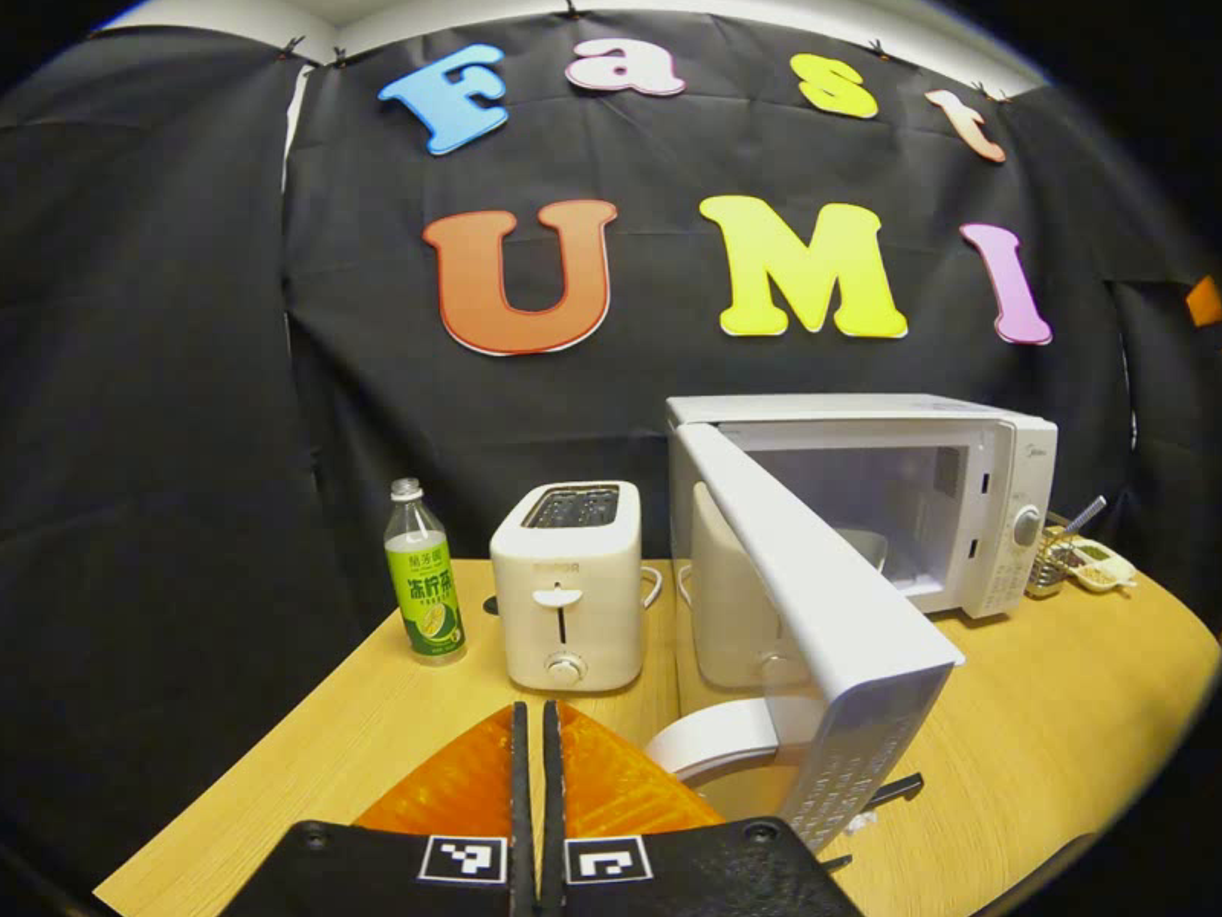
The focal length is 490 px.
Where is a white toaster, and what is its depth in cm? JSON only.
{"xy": [564, 550], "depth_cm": 35.5}
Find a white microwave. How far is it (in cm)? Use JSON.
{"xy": [842, 581], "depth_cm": 12.0}
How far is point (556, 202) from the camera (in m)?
0.638
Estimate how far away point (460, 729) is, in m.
0.351
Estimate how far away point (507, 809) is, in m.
0.083
